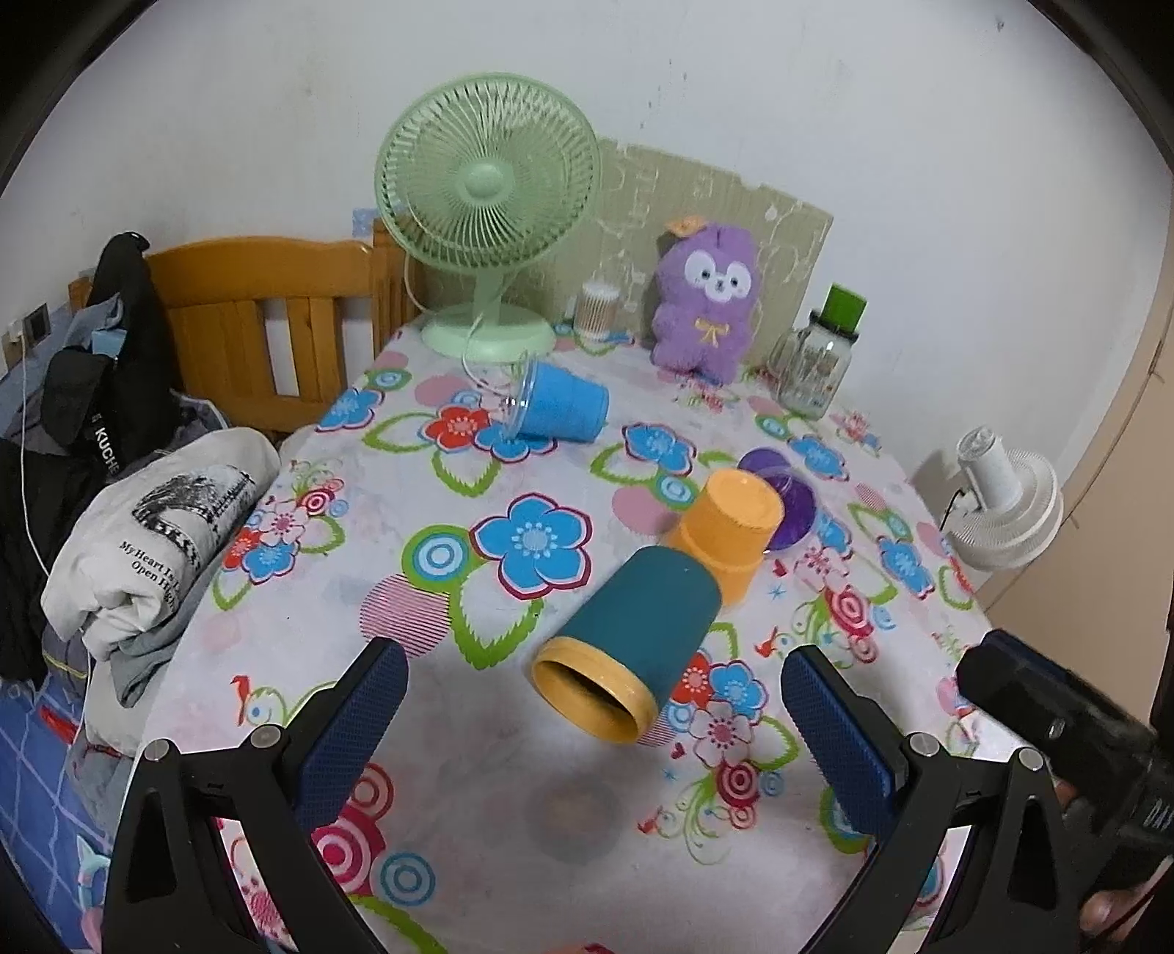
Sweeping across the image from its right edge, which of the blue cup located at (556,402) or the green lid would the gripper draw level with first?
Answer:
the green lid
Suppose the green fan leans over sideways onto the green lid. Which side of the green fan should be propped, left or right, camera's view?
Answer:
right
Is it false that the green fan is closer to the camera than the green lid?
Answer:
no
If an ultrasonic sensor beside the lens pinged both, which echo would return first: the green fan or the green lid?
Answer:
the green fan
